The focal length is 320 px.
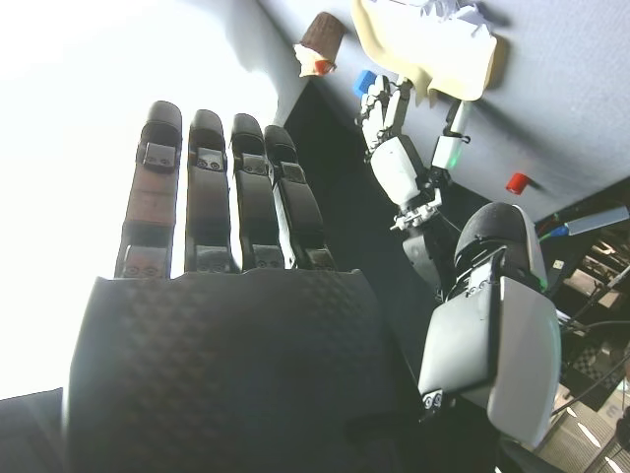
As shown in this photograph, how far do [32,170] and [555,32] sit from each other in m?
0.602

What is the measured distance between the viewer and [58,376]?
1.740ft

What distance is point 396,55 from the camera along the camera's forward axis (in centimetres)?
43.0

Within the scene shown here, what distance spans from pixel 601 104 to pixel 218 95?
20.97 inches

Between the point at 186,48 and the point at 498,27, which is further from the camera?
the point at 186,48

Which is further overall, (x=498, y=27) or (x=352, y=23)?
(x=352, y=23)

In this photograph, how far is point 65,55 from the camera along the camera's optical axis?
0.362 metres

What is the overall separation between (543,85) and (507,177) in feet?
1.051

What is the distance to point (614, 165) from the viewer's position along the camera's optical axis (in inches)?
15.00

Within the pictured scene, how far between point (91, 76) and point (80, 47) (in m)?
0.034

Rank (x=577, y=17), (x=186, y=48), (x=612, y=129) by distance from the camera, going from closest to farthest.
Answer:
(x=577, y=17)
(x=612, y=129)
(x=186, y=48)

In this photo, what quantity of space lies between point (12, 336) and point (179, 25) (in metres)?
0.529

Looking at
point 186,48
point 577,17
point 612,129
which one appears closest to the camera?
point 577,17

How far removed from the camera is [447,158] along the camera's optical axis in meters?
0.439

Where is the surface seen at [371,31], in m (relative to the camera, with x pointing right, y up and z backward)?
(0.073, 0.296, -0.406)

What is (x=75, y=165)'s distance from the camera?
0.423 metres

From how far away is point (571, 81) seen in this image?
0.300m

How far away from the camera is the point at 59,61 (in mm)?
360

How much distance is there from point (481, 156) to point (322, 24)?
1.235 ft

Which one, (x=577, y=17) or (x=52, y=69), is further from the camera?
(x=52, y=69)

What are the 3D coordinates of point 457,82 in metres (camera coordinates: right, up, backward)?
(0.188, 0.229, -0.409)

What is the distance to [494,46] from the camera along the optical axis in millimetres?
303

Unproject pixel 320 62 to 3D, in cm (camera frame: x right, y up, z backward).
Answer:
(0.5, 27.5, -44.4)
